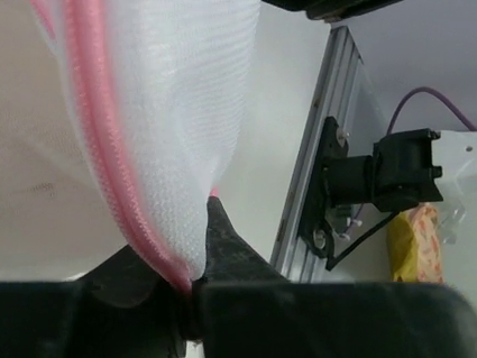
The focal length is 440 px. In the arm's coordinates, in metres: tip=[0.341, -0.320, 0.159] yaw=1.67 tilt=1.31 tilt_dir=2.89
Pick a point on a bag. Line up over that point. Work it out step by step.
Bag: pixel (3, 113)
Where the gripper would land: (13, 223)
Error right in the picture ≈ -0.017 m
Error up in the picture ≈ 0.052 m
Picture right, in the arm's axes = (cos(yaw), sin(yaw)) = (cos(1.67), sin(1.67)) = (-0.099, 0.995)
Picture up, in the arm's axes = (-sin(yaw), cos(yaw)) = (-0.995, -0.099)
Move = error right × picture right + error up × picture up = -0.017 × (-0.099, 0.995) + 0.052 × (-0.995, -0.099) = (-0.050, -0.022) m
New position = tip + move = (0.341, -0.320) + (-0.050, -0.022) = (0.291, -0.342) m
Length of the move = √((-0.050)² + (-0.022)²) = 0.055 m
Lined up before moving (within 0.02 m)? 0.055 ≥ 0.02, so no
